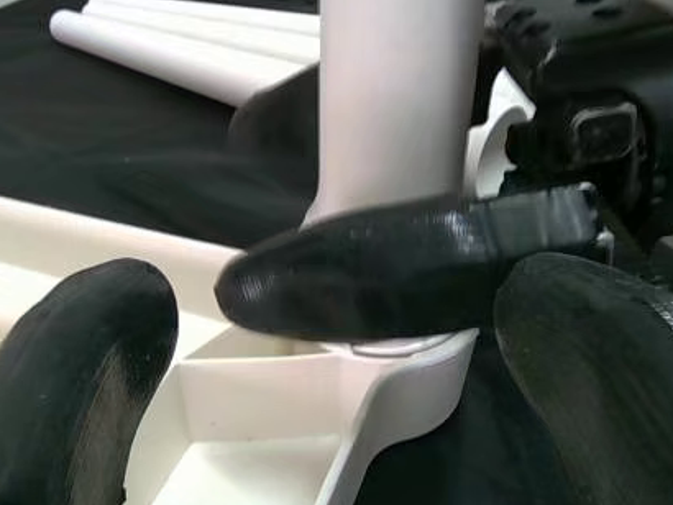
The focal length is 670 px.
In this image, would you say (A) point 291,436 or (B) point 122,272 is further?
(A) point 291,436

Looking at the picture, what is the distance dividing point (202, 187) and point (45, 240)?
76mm

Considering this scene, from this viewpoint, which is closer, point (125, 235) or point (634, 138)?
point (634, 138)

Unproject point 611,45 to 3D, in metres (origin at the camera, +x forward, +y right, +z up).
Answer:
(0.139, 0.056, 0.042)

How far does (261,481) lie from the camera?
17.5 cm

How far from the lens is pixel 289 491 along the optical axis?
171 mm

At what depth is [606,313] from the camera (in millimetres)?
76

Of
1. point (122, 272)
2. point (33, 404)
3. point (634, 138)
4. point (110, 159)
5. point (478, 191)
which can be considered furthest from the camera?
point (110, 159)

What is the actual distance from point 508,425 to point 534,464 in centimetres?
1.3

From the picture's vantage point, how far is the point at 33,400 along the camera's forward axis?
2.36 inches

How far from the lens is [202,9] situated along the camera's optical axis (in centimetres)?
49.7

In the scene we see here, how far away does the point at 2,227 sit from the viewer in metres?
0.261

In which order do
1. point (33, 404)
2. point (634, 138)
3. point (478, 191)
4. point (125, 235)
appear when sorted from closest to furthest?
point (33, 404), point (634, 138), point (478, 191), point (125, 235)

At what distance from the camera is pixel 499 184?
0.596ft

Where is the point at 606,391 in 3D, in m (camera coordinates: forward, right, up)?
(0.074, 0.029, -0.015)

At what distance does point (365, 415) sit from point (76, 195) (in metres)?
0.203

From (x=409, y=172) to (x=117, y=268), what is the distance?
3.63 inches

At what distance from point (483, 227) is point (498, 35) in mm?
63

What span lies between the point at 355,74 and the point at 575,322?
9.7 cm

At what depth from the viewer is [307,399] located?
0.174 m

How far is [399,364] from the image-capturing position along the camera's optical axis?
163mm

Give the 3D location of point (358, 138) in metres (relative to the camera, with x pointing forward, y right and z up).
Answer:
(0.165, 0.006, 0.028)

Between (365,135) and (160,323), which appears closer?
(160,323)
